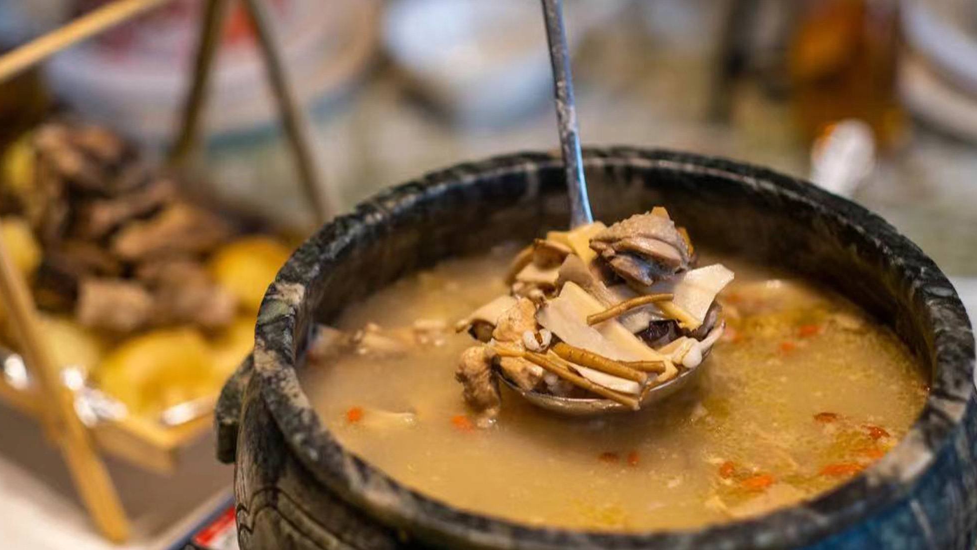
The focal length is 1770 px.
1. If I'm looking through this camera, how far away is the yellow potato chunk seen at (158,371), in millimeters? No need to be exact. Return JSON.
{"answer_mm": 852}
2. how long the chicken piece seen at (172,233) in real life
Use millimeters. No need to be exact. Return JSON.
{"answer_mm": 60}
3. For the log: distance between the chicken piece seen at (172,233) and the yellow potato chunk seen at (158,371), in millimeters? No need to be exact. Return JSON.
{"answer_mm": 94}
